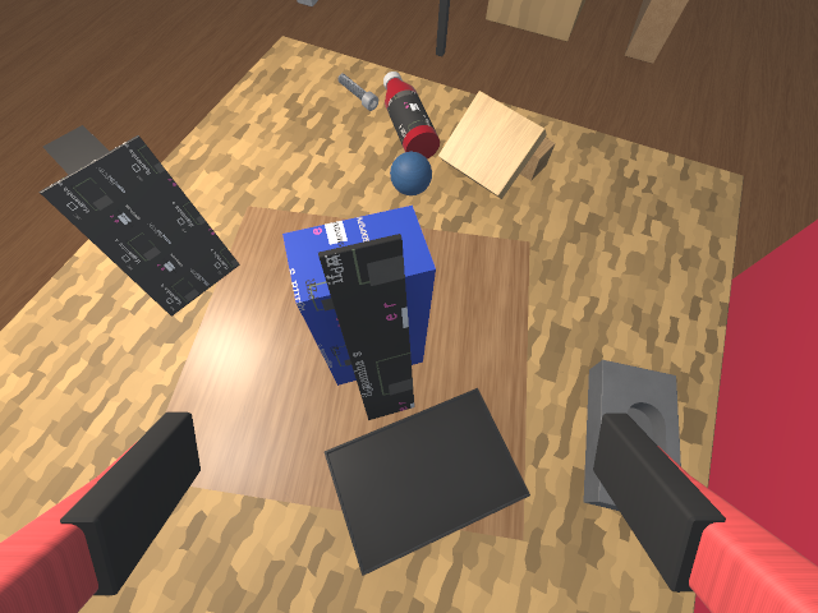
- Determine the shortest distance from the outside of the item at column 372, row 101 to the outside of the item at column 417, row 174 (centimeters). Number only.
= 14.2
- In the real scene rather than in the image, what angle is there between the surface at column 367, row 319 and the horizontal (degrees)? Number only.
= 78
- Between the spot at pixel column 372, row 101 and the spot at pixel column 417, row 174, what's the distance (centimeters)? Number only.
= 20.8
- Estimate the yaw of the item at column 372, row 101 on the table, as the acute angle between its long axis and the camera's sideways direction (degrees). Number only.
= 48
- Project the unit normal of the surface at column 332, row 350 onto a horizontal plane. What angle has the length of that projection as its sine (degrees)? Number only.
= 90
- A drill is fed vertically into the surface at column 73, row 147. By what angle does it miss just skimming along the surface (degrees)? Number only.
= 90
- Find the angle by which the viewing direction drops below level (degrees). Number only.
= 64
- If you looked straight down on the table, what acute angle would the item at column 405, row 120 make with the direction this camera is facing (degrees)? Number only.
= 20
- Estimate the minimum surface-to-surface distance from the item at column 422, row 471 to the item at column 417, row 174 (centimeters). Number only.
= 27.9
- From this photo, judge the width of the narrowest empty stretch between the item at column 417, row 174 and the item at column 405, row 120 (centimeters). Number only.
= 1.8
